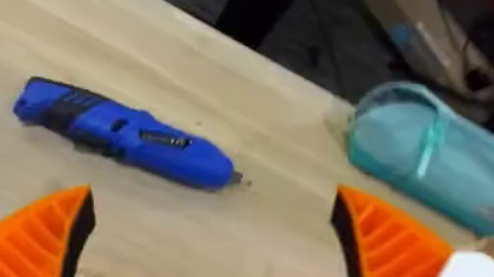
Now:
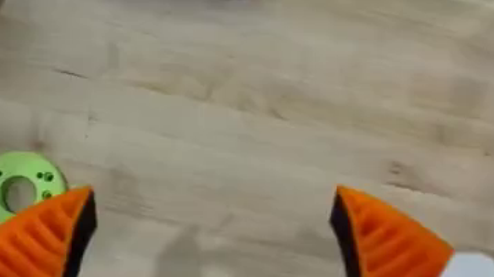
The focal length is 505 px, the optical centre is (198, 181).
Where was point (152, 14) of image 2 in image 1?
[109, 187]
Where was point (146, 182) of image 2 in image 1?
out of view
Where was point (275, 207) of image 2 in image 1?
out of view
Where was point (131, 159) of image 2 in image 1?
out of view
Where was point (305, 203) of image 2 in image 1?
out of view
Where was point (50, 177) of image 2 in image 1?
out of view
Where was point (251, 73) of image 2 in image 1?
out of view
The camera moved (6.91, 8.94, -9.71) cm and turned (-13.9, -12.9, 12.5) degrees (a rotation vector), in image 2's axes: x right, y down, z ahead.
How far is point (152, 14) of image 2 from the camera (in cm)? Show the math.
Same point in image 1: (109, 187)
Lens distortion: small
Corrected for the turn = (109, 187) rotated by (13.9, 12.9, -12.5) degrees = (212, 71)
Disparity in x = 212 − 152 = 60 px
Pixels from centre = 212 − 198 = 14 px
Depth = (focal length × move right − pixels from centre × move ahead) / disparity = (505 × 6.91 − 14 × (-9.71)) / 60 = (3489.55 − (-135.94)) / 60 = 3625.49 / 60 = 60.4 cm
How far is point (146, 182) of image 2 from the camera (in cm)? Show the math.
Same point in image 1: out of view, so can't triangulate
Depth ≈ 56.6 cm
